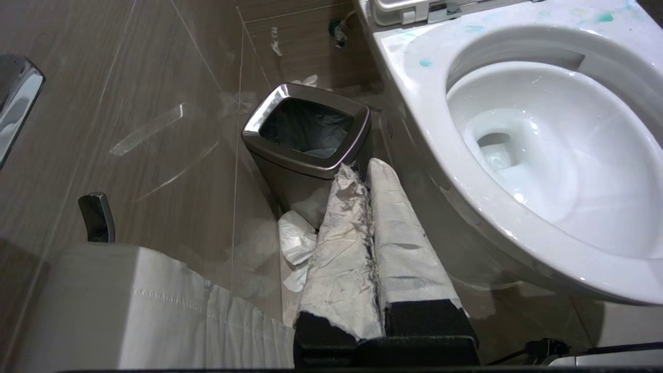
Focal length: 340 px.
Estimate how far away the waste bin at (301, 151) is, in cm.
74.6
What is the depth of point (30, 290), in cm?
23.2
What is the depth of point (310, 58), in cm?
104.7
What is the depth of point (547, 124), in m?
0.61
